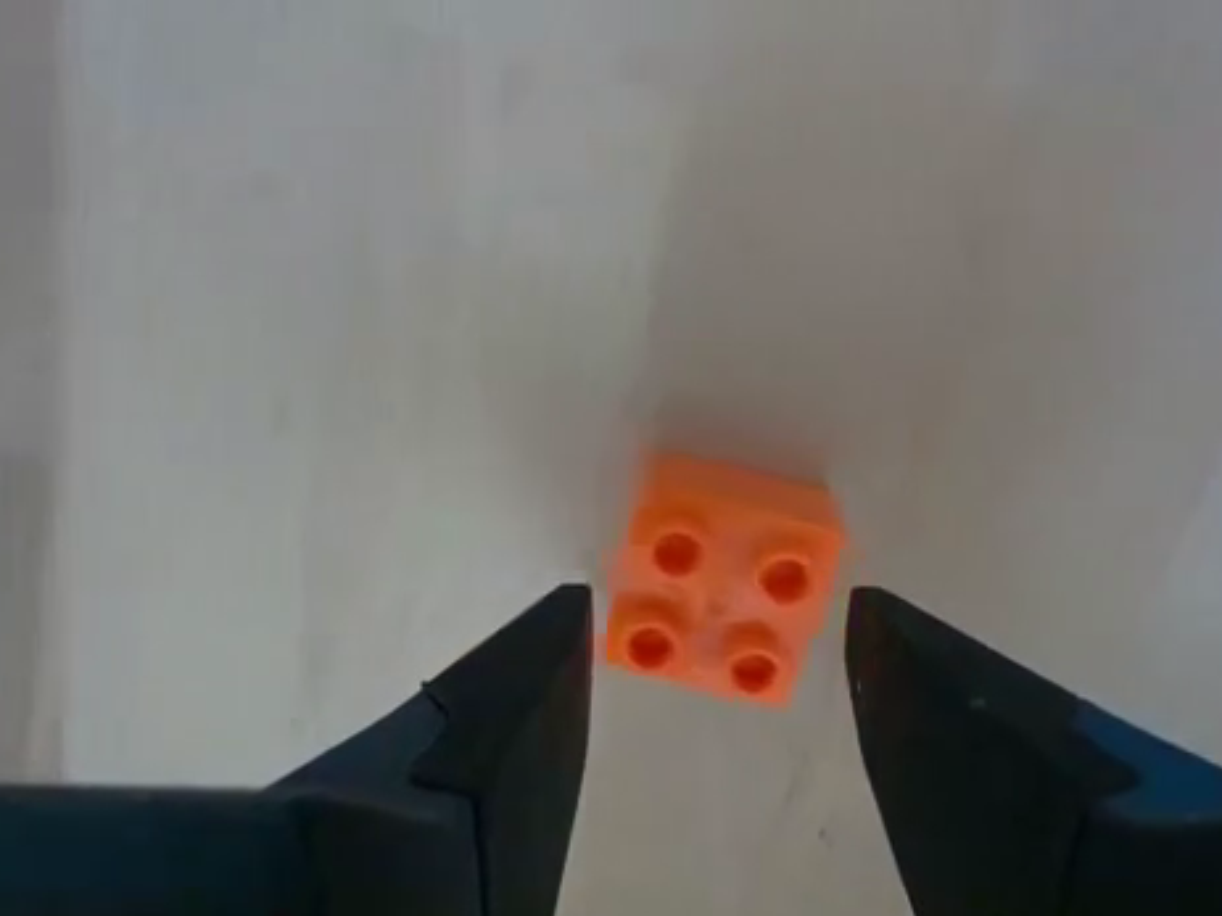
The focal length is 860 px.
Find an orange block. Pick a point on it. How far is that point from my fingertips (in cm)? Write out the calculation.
Where the fingertips would meet: at (714, 633), depth ≈ 11.0 cm
Orange block: at (727, 582), depth ≈ 13.0 cm
Forward = object depth - fingertip depth = 13.0 - 11.0 = 2.0 cm
Right of the fingertips ≈ 0.4 cm
Down from the fingertips ≈ -0.4 cm
Distance = sqrt(forward^2 + right^2 + down^2) = sqrt(2.0^2 + 0.4^2 + (-0.4)^2) = 2.1 cm
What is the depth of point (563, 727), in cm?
8.9
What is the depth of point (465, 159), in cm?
13.4
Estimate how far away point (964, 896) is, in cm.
7.3
